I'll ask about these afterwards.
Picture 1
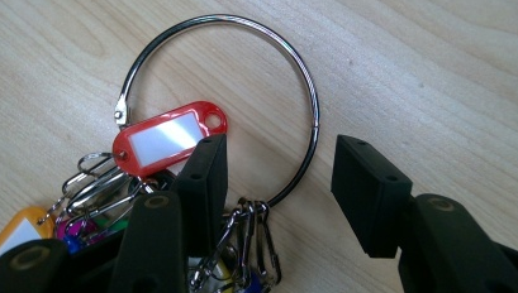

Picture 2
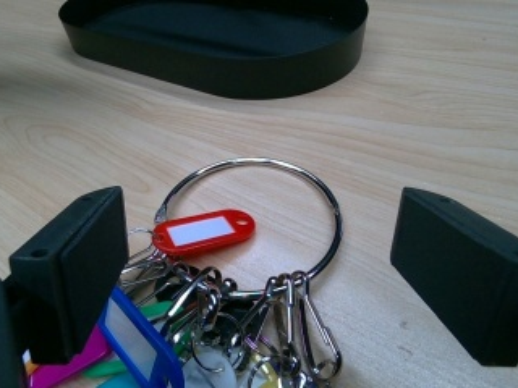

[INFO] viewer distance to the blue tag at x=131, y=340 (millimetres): 108
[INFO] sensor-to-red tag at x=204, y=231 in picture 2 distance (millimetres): 153
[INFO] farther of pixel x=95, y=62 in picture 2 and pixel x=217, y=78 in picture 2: pixel x=95, y=62 in picture 2
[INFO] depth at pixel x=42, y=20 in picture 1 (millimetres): 119
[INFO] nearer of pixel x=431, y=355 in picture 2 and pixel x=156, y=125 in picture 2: pixel x=431, y=355 in picture 2
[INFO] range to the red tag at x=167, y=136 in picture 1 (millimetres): 112
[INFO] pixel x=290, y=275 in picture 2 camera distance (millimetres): 136
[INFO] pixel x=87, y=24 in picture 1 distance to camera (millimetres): 119
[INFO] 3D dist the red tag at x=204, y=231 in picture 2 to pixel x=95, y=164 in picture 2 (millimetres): 97
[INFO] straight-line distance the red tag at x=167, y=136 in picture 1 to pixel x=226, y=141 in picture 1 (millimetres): 24
